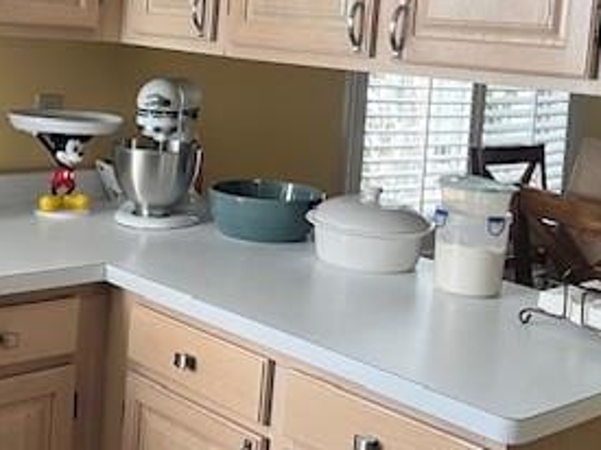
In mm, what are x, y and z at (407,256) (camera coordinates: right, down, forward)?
(226, 65, 2227)

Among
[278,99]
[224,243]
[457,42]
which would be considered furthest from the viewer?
[278,99]

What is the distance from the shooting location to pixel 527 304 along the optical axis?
2.04m

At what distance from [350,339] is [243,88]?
5.12 ft

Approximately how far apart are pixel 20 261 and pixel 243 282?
17.9 inches

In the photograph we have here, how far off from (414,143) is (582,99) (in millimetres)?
1735

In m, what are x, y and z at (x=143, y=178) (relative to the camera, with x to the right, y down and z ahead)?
(-0.37, -0.11, 2.50)

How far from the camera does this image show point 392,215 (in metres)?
2.27

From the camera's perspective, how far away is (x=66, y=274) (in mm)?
2089

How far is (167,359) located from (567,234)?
1.21 meters

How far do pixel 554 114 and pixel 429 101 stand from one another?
1.44 metres

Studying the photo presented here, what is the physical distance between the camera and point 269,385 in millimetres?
1847

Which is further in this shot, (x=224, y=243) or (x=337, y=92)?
(x=337, y=92)

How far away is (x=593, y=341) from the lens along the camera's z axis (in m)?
1.84

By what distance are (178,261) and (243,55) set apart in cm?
51

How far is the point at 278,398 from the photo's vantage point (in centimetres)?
184

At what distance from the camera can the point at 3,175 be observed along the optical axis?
8.77 feet

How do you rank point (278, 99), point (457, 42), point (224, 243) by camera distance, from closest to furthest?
point (457, 42) → point (224, 243) → point (278, 99)

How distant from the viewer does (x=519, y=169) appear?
5.25 metres

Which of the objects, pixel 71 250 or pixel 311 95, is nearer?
pixel 71 250

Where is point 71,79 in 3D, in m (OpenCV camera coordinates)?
(-0.62, -0.39, 2.81)

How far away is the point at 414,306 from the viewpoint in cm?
198

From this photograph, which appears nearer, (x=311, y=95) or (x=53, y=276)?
(x=53, y=276)
